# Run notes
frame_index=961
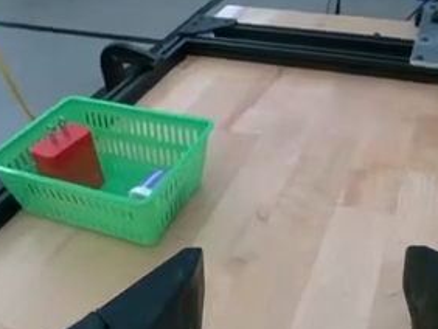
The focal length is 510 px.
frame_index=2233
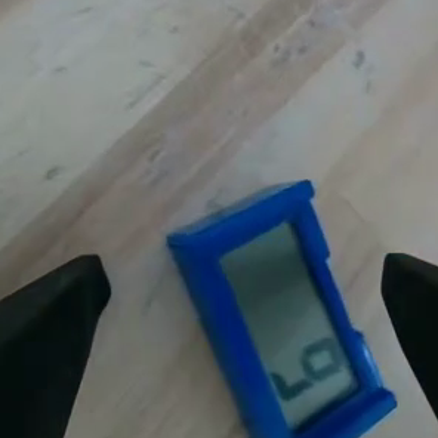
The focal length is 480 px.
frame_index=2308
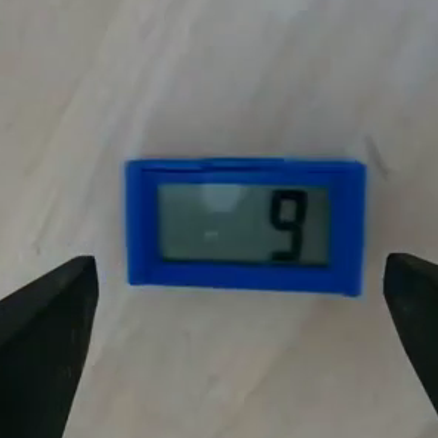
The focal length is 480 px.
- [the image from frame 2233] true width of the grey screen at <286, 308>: 19 mm
